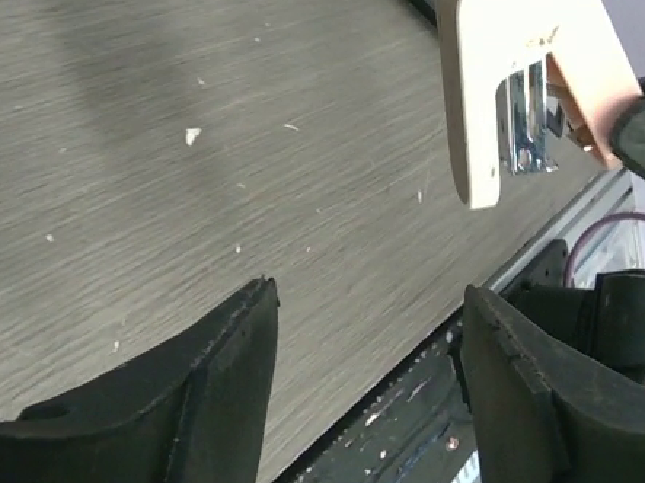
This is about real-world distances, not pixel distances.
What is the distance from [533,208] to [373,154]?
224 mm

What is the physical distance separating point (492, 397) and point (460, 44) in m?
0.08

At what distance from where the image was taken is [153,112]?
0.30 metres

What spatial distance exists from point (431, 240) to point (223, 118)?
192 mm

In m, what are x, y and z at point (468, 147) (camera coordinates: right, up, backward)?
(0.036, 0.023, -0.151)

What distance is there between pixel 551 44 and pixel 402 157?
0.29 m

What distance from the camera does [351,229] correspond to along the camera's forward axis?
0.39 m

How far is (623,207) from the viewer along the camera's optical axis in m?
0.72

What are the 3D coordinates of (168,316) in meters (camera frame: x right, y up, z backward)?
(-0.072, -0.035, -0.307)

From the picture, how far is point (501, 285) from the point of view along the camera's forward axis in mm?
521

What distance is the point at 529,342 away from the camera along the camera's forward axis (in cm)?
9.9

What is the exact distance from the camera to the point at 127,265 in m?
0.29

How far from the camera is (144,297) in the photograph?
299 millimetres

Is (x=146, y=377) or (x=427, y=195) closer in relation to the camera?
(x=146, y=377)

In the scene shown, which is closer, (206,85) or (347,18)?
(206,85)

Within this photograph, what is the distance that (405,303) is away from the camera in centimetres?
43.4

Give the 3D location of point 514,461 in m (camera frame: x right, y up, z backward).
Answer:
(0.027, -0.031, -0.087)

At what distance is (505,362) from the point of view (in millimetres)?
92

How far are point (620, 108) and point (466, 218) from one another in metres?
0.34

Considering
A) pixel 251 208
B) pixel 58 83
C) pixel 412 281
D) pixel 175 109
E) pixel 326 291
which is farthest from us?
pixel 412 281

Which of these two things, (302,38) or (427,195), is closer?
(302,38)

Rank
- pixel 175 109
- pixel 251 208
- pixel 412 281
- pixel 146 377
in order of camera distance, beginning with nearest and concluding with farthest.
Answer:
pixel 146 377, pixel 175 109, pixel 251 208, pixel 412 281

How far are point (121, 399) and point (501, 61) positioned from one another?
4.27 inches
